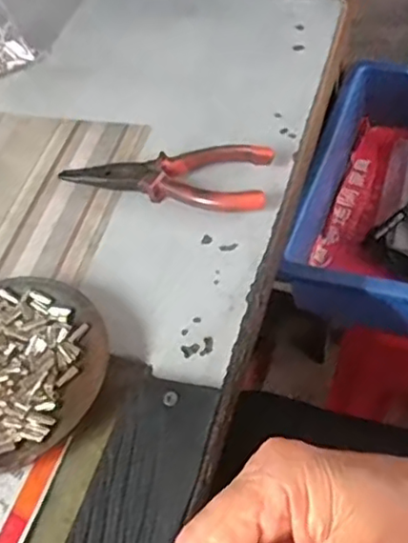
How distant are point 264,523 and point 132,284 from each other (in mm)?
212

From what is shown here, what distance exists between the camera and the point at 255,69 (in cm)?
52.1

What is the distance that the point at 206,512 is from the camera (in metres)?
0.212

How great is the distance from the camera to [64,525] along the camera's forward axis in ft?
0.999

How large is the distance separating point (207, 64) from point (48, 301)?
0.872ft

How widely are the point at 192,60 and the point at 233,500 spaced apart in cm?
41.7

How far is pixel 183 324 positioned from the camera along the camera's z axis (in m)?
0.371

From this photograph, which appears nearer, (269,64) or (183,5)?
(269,64)

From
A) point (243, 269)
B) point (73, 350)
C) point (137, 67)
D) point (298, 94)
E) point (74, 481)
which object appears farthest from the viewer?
point (137, 67)

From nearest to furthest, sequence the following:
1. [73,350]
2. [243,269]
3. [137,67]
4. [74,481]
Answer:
1. [74,481]
2. [73,350]
3. [243,269]
4. [137,67]

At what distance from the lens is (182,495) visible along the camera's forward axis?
29.9 cm

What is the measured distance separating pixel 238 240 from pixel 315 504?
21.8cm

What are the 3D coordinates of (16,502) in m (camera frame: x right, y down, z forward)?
(-0.092, 0.115, 0.314)

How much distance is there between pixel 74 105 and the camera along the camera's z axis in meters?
0.519

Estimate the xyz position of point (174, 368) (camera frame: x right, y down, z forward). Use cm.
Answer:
(-1.6, 5.5, 35.3)

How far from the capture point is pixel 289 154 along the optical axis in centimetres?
45.3

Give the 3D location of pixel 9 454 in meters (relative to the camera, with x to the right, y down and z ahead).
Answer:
(-0.097, 0.092, 0.318)

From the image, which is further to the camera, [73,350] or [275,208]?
[275,208]

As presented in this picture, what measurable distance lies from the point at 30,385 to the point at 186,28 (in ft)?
1.203

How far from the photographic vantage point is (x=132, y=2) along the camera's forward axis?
59.9 centimetres

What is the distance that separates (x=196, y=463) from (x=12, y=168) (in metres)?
0.274

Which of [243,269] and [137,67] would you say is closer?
[243,269]

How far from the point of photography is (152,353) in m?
0.362
